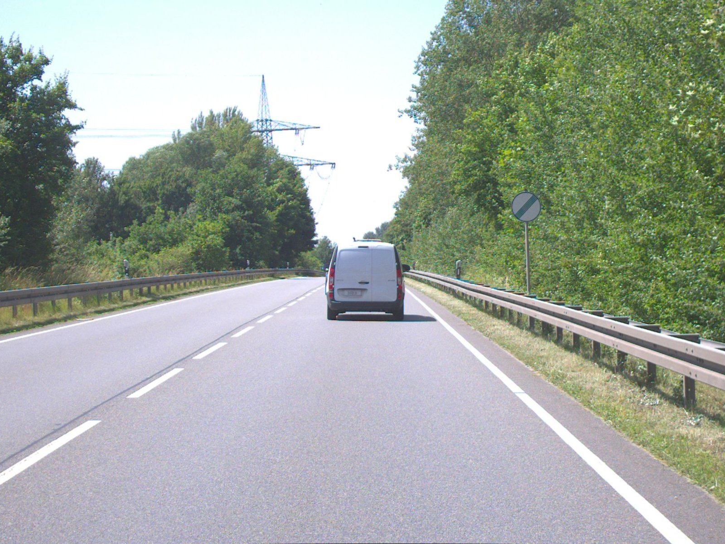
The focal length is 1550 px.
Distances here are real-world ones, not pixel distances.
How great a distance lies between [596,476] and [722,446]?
1.52 meters

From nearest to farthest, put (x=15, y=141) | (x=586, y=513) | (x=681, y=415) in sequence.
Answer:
(x=586, y=513), (x=681, y=415), (x=15, y=141)

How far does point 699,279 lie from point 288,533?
46.8ft

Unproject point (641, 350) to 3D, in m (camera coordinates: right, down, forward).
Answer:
(2.82, 0.78, 15.66)

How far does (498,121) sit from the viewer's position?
70869mm

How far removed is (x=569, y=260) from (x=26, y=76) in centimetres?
2532

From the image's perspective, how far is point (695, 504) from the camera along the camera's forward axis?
9.44 metres

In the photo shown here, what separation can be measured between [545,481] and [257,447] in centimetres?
257

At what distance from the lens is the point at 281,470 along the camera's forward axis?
422 inches

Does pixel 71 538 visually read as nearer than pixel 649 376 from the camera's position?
Yes

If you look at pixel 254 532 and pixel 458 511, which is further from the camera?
pixel 458 511

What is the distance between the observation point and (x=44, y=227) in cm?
5163

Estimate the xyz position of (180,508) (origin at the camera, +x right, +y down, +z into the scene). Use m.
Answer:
(-1.07, 1.38, 9.14)

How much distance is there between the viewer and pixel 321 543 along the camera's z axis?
26.7ft

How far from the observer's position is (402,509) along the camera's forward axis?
30.3 ft

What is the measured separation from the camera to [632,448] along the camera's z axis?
12.1 m

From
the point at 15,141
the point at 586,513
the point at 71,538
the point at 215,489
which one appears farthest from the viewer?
the point at 15,141

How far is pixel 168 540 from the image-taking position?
8154mm

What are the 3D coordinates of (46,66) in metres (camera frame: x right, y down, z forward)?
(-10.68, -6.92, 52.66)

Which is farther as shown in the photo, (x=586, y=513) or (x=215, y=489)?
(x=215, y=489)

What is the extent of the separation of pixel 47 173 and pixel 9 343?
29.8 metres

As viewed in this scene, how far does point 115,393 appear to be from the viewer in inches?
640

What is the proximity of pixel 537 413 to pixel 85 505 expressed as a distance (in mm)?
6421
